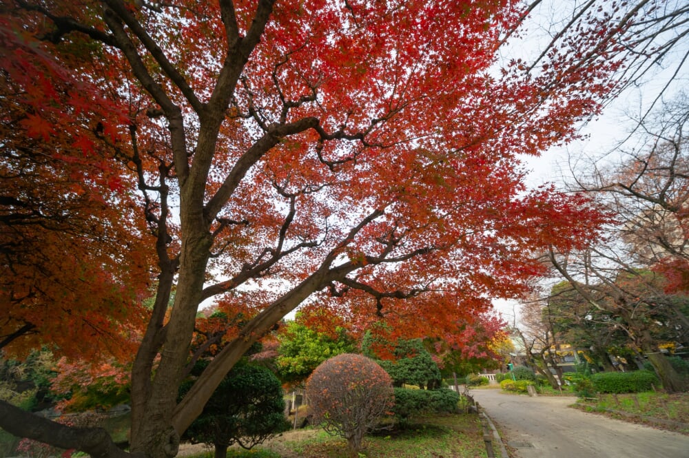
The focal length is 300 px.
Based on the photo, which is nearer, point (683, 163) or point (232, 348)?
point (232, 348)

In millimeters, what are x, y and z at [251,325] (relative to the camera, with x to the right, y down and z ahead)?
(-1571, 1635, 5035)

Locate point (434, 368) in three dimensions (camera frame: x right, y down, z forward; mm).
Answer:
(4038, 6281, 13336)

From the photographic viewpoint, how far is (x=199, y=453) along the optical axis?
988 cm

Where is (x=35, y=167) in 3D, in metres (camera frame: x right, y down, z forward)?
(-4.44, -0.89, 4.27)

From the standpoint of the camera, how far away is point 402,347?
13.4 meters

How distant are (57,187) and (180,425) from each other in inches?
154

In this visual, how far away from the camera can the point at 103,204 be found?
479cm

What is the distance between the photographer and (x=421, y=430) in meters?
11.0

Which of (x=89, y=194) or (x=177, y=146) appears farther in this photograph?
(x=89, y=194)

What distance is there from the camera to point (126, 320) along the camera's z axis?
5.88 metres

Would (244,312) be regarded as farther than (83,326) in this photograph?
Yes

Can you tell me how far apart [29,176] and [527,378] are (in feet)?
114

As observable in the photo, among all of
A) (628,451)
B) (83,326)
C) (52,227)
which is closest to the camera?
(52,227)

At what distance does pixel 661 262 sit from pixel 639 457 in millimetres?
6614

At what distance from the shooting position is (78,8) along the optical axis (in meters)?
3.94

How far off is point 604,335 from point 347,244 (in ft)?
72.9

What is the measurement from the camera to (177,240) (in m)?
8.72

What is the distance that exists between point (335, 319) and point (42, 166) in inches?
267

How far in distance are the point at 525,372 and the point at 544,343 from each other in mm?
5719

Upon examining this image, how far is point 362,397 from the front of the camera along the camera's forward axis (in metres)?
8.71

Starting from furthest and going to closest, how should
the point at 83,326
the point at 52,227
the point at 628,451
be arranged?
1. the point at 628,451
2. the point at 83,326
3. the point at 52,227

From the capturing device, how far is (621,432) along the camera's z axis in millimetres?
9633
